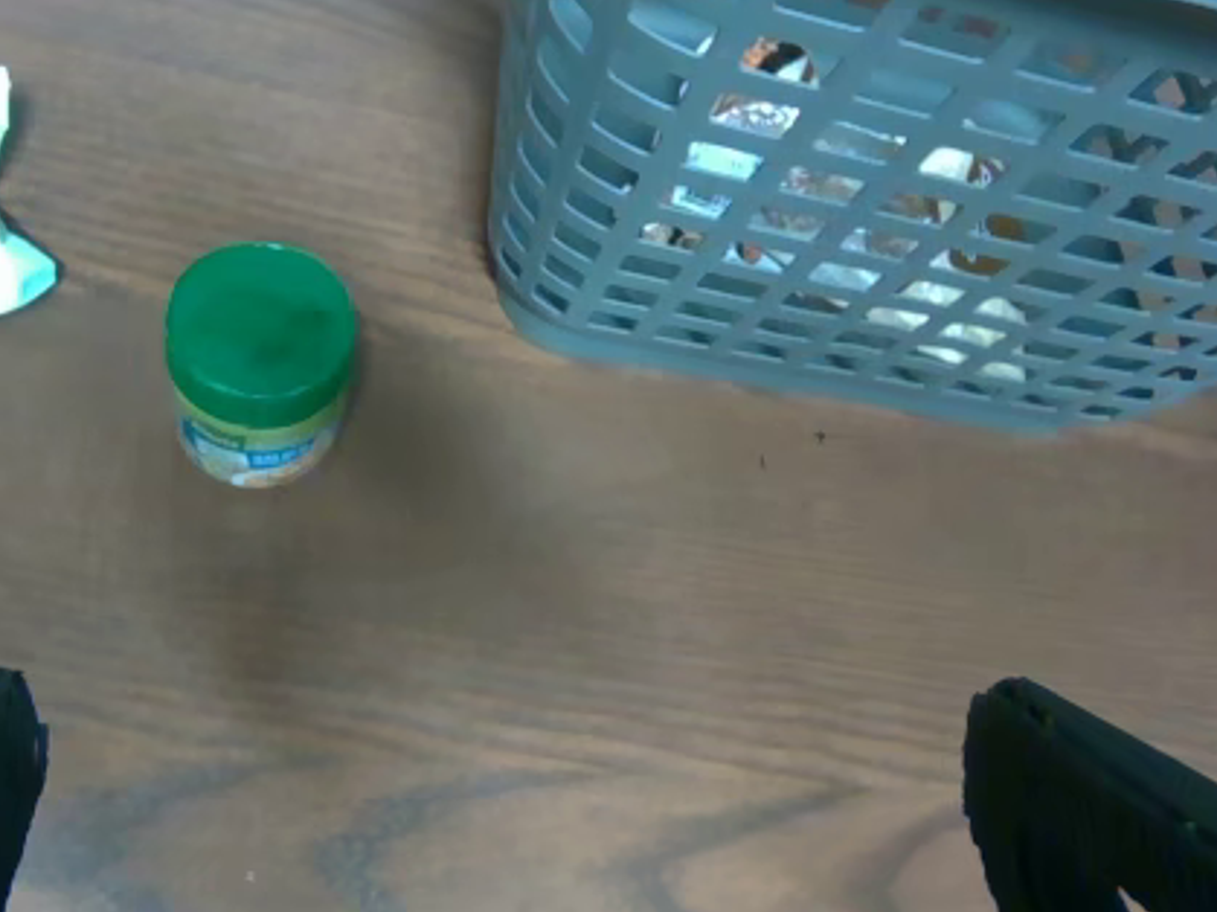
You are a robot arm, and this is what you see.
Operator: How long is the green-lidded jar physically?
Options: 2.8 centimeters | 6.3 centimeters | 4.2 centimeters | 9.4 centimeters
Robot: 9.4 centimeters
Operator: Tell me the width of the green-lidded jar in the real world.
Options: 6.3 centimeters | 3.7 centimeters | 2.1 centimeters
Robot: 6.3 centimeters
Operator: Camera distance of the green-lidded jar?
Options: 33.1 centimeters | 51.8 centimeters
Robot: 33.1 centimeters
